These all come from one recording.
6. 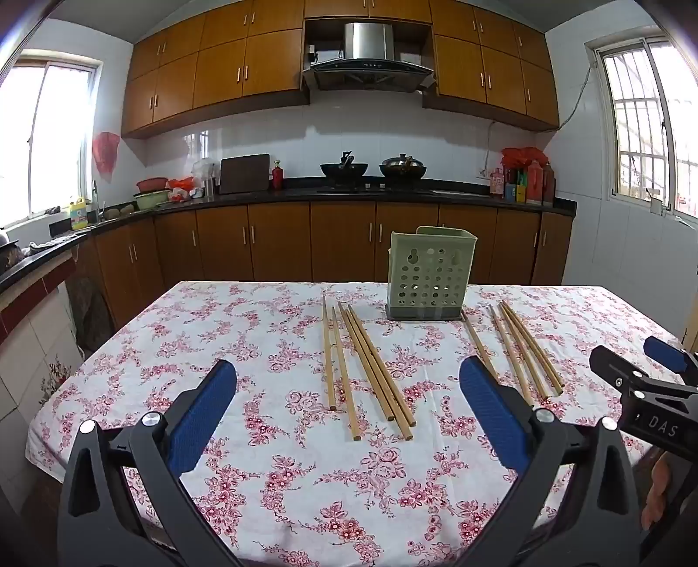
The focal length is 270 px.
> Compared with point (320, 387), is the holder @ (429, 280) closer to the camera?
no
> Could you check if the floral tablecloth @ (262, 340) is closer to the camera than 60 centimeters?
yes
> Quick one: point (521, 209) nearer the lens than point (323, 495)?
no
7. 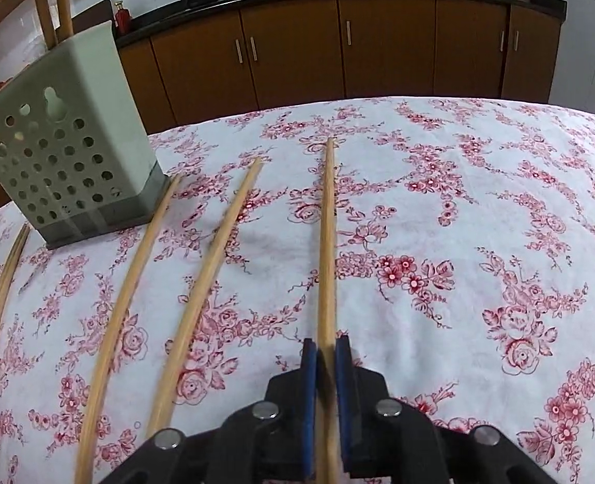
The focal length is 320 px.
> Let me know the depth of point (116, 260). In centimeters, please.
Close to 19.3 centimeters.
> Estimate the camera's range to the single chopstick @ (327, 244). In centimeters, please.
Approximately 17.1 centimeters.
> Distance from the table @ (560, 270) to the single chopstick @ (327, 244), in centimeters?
It comes to 13.7 centimeters.
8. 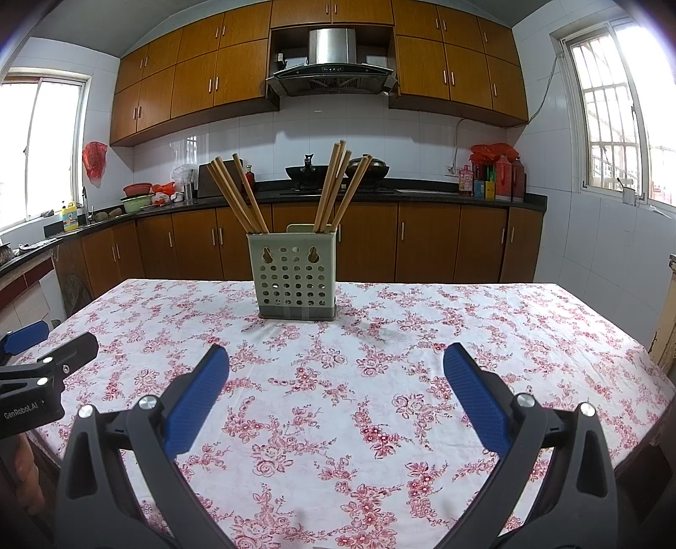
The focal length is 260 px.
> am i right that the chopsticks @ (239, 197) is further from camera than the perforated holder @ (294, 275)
no
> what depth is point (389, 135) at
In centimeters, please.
The camera is 185.1 centimeters from point (389, 135).
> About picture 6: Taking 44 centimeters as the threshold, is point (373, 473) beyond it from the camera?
no
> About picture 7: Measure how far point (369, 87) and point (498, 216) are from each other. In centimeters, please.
Somewhere around 130.7 centimeters.
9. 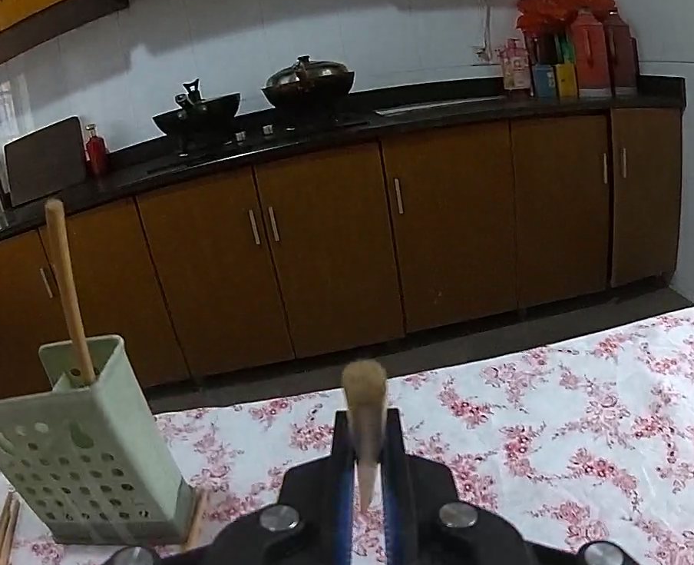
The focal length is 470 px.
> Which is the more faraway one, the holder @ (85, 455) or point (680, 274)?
Looks like point (680, 274).
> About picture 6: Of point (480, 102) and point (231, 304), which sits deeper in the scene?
Point (480, 102) is further away.
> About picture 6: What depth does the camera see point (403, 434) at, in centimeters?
Around 22.3 centimeters.
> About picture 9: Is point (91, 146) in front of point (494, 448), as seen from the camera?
no
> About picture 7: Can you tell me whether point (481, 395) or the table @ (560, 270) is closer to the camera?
Looks like point (481, 395).
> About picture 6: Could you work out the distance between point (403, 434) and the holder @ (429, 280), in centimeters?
My estimate is 24.9 centimeters.
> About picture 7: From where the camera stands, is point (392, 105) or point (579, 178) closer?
Point (579, 178) is in front.
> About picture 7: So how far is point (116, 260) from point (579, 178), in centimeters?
That's roughly 37.3 centimeters.
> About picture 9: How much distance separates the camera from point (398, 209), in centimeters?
144.2 centimeters.
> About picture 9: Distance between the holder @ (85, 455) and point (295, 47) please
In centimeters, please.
Around 182.2 centimeters, point to point.
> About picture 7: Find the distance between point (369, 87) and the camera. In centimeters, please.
Around 127.5 centimeters.
